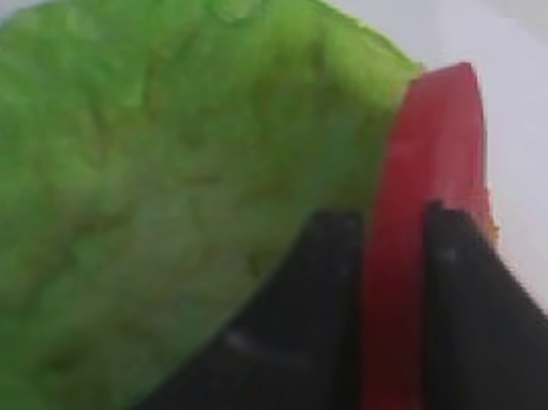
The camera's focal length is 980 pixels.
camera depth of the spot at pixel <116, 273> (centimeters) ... 19.3
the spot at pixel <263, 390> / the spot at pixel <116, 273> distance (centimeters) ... 11.7
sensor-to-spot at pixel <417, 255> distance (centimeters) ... 12.3
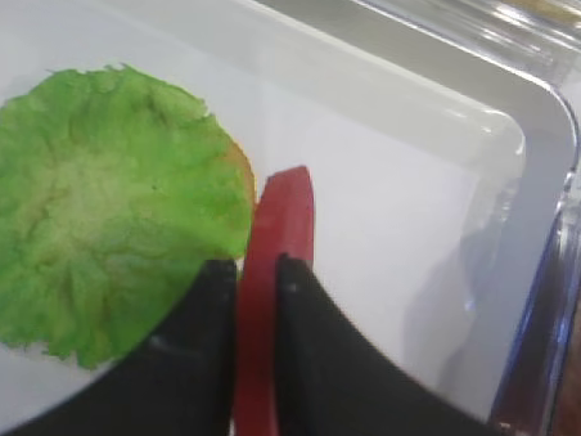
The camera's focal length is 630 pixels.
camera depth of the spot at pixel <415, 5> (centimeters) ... 27.6
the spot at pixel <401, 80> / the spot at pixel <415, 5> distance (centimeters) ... 3.4
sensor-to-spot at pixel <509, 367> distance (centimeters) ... 26.5
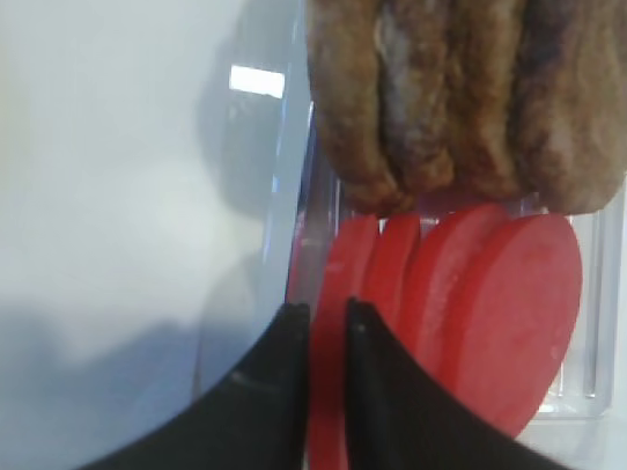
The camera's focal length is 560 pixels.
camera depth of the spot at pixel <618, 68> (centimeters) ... 18.3
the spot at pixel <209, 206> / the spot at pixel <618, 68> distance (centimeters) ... 14.4
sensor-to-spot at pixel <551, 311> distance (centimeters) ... 19.5
